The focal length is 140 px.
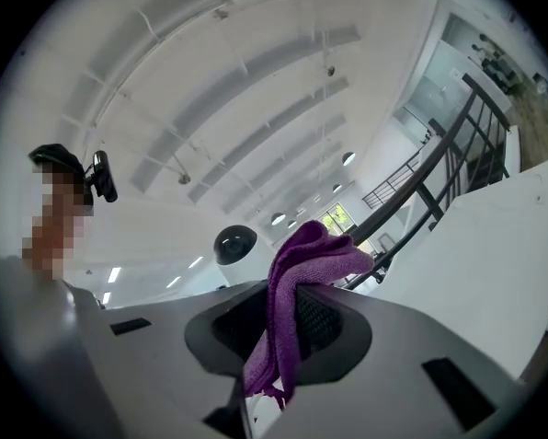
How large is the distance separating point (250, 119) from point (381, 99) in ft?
11.920

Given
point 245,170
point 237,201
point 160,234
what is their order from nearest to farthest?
point 160,234, point 245,170, point 237,201

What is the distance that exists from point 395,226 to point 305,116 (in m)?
7.617

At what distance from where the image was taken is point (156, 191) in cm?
254.1

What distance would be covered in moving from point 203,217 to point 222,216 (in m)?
1.034

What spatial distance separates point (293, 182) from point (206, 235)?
415.8cm

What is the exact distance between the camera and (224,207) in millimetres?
5108

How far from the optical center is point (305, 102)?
3025 mm

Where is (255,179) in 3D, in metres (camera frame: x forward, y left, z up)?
(4.796, 0.677, 1.435)

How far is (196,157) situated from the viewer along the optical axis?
8.888 ft

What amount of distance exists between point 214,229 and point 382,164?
660.8 centimetres

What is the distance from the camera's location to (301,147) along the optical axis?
4.537 meters

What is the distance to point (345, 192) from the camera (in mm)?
7792

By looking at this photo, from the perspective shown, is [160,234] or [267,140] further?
[267,140]

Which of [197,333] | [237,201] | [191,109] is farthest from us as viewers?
[237,201]

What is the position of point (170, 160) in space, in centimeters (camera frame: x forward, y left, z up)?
(215.9, 195.1, 108.2)

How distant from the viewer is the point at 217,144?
2.779 m

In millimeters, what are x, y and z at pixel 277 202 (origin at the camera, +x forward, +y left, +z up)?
(6576, -150, 835)

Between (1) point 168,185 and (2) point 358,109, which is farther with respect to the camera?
(2) point 358,109

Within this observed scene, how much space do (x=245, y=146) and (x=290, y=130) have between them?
1418 millimetres

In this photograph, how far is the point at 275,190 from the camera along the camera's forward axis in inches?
225.41

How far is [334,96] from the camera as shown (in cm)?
303.3

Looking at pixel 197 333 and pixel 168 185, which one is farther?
pixel 168 185
